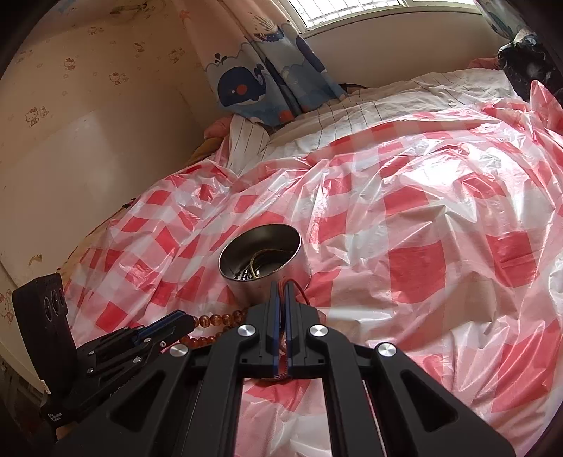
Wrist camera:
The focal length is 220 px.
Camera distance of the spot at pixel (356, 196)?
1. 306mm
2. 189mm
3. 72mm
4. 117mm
1.
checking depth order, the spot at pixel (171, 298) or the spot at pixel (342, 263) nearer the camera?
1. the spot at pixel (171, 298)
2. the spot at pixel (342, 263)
2.
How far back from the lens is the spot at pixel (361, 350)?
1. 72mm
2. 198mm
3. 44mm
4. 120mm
1.
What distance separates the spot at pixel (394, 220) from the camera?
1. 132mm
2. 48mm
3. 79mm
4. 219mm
4.
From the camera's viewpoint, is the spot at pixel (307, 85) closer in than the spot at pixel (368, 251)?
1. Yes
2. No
2.
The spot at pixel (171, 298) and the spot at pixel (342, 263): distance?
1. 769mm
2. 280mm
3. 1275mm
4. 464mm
2.
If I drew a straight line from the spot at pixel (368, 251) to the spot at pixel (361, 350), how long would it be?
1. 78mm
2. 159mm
2.
